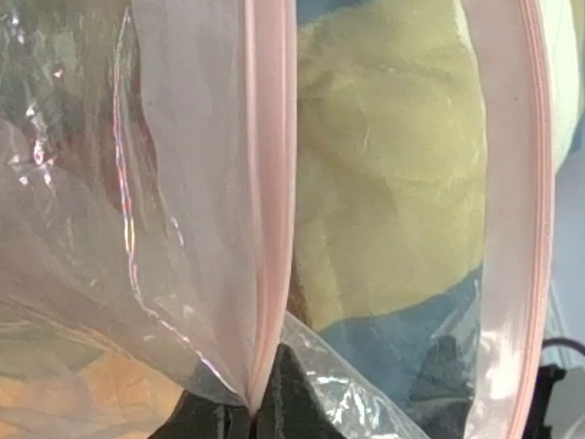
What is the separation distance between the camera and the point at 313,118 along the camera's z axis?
1.848ft

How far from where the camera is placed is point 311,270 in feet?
1.943

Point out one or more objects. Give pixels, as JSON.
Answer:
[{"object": "pink zipper", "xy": [263, 46]}]

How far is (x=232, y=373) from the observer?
0.124 metres

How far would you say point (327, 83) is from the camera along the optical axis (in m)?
0.550
